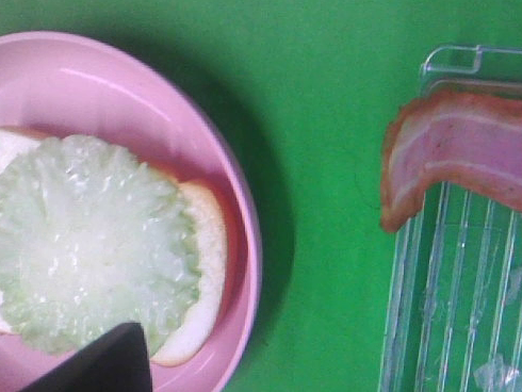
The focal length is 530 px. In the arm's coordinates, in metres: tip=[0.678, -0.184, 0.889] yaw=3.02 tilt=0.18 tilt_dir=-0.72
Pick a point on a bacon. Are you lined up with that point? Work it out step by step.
Bacon: at (476, 152)
Where the gripper would land: (376, 199)
Offset right in the picture: about 0.044 m
Offset up in the picture: about 0.027 m
Picture right, in the arm's axes = (cos(yaw), sin(yaw)) = (cos(3.02), sin(3.02)) = (-0.993, 0.121)
Picture up, in the arm's axes = (-sin(yaw), cos(yaw)) = (-0.121, -0.993)
Move = offset right * picture right + offset up * picture up = 0.044 * (-0.993, 0.121) + 0.027 * (-0.121, -0.993) = (-0.047, -0.021) m
Target = tip + move = (0.678, -0.184) + (-0.047, -0.021) = (0.631, -0.205) m
Length of the move = sqrt((-0.047)^2 + (-0.021)^2) = 0.051 m
Lined up (within 0.02 m)? 0.051 >= 0.02, so no
